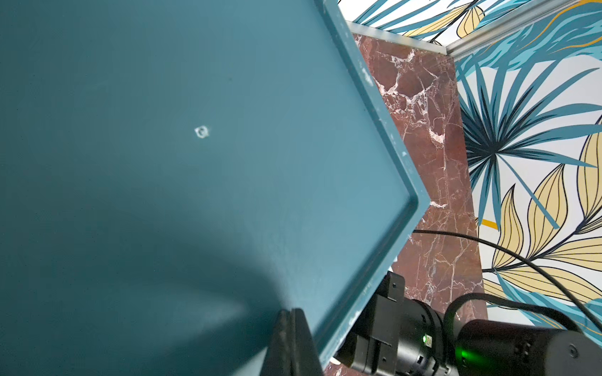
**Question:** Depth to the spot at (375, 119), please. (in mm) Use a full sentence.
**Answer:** Looking through the camera, the spot at (375, 119) is about 134 mm away.

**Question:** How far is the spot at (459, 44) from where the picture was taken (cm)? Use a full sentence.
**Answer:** The depth of the spot at (459, 44) is 64.3 cm.

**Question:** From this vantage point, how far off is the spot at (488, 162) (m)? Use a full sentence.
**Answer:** In camera coordinates, the spot at (488, 162) has a depth of 0.652 m.

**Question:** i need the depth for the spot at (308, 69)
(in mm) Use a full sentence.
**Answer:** In camera coordinates, the spot at (308, 69) has a depth of 114 mm.

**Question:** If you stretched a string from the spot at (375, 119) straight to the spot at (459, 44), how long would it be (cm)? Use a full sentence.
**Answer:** The straight-line distance between the spot at (375, 119) and the spot at (459, 44) is 70.8 cm.

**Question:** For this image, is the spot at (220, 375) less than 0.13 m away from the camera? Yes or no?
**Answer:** Yes

